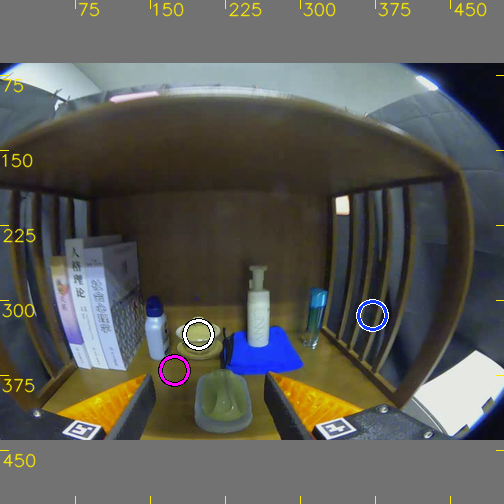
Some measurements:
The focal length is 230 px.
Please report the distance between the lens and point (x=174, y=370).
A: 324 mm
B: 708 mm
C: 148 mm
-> A
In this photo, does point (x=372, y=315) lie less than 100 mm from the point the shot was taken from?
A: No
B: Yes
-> A
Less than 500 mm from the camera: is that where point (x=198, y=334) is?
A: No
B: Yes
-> B
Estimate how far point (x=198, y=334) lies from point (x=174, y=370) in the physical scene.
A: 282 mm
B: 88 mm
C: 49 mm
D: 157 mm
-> B
